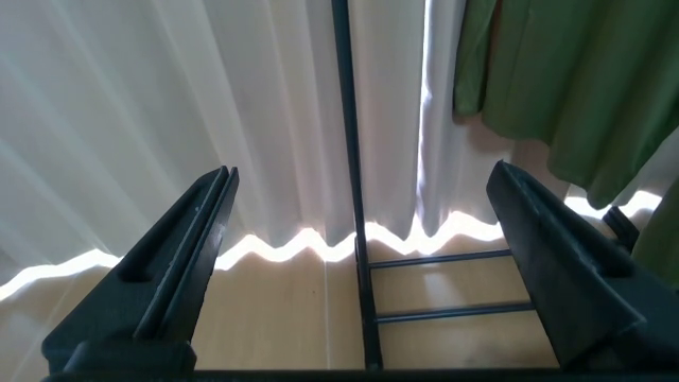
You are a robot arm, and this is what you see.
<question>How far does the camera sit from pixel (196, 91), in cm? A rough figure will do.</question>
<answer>74 centimetres.</answer>
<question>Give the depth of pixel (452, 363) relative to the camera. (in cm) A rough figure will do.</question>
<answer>79 centimetres.</answer>
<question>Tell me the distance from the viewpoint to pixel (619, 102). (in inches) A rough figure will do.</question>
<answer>20 inches.</answer>
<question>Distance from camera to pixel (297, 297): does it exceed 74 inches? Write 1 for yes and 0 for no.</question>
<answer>0</answer>
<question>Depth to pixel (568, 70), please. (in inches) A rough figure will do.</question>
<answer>22 inches.</answer>
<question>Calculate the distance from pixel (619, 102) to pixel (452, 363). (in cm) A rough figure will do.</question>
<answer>62 centimetres.</answer>
